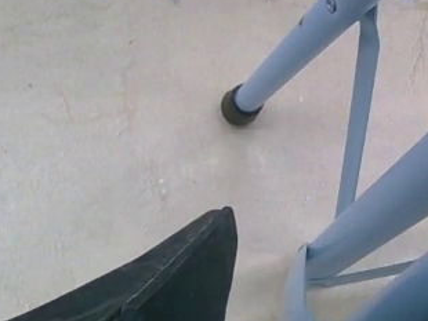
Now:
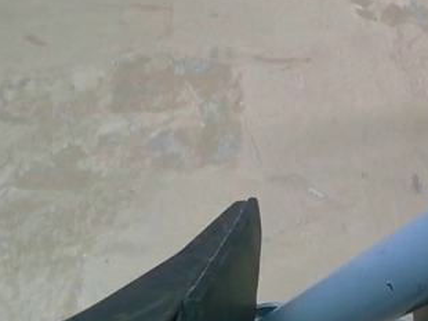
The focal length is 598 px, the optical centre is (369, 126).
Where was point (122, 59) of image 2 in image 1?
out of view
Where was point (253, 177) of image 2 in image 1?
out of view
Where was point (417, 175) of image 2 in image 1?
out of view
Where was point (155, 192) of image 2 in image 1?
out of view
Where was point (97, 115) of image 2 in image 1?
out of view
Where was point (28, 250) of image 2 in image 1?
out of view
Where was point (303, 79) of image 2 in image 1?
out of view
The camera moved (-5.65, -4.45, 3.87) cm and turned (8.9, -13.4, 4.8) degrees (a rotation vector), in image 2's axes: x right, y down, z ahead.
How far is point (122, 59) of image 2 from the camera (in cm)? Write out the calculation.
In image 1: out of view, so can't triangulate
Depth by eye ≈ 34.8 cm
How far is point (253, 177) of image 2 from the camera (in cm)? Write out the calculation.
In image 1: out of view, so can't triangulate
Depth by eye ≈ 31.4 cm
